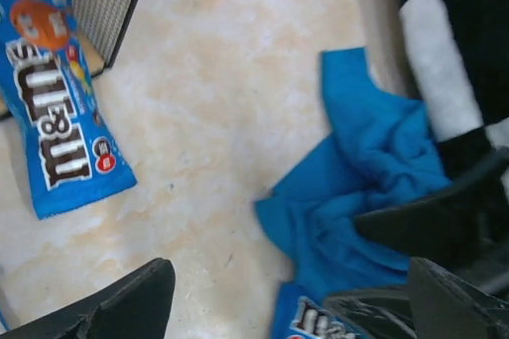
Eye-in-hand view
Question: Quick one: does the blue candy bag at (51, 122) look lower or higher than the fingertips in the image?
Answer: higher

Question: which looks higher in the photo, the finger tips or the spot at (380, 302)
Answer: the finger tips

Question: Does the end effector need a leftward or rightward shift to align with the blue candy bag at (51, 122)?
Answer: left

